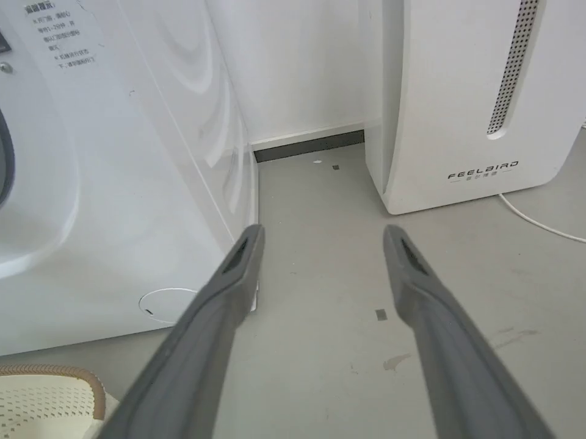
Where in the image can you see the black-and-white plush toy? Not visible
Where in the image do you see the washing machine, and how far from the camera (in cm)? (112, 171), 32.0 centimetres
Give the pixel coordinates of the white FEELBIRD appliance. (478, 98)
